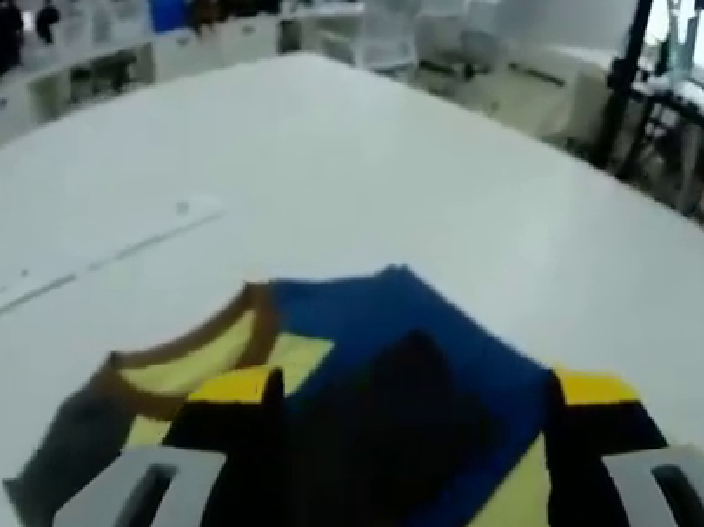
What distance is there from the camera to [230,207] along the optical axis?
35.2cm

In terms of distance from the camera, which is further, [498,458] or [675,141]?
[675,141]

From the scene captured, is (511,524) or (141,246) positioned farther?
(141,246)

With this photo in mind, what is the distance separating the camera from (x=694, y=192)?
49.65 inches

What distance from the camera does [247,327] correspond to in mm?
246

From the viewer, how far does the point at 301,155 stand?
0.436 meters

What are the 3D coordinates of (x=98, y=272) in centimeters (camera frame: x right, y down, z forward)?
(-23.4, 1.6, 28.0)

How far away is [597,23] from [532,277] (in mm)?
4337

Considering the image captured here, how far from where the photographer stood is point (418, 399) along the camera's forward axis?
0.205m

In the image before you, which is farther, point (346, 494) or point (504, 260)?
point (504, 260)

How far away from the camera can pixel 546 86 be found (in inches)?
140.06

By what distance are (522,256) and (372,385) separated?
0.180m

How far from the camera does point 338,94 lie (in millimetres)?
617

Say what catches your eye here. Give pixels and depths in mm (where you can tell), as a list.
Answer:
- black stand (640, 35): 406 mm
- grey sleeve (73, 453)

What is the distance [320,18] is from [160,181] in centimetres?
249.4

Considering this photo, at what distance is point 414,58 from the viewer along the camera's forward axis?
206.6 centimetres

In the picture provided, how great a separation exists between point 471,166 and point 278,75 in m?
0.515

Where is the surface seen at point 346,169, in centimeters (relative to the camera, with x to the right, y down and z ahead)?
(-0.7, -10.6, 41.1)
